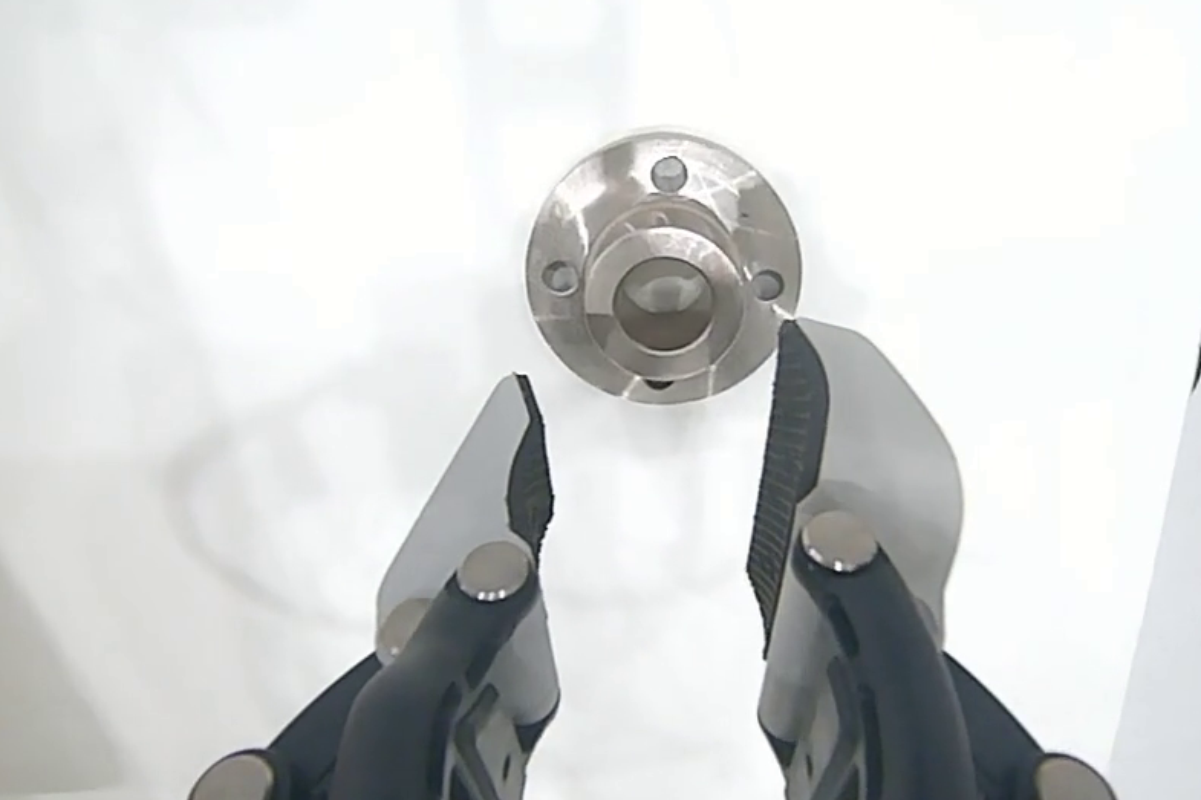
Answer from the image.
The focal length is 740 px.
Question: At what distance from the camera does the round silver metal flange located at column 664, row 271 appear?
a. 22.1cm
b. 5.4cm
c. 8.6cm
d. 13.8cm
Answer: d.

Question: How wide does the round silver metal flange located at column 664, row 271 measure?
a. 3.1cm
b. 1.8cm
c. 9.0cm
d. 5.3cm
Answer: d.

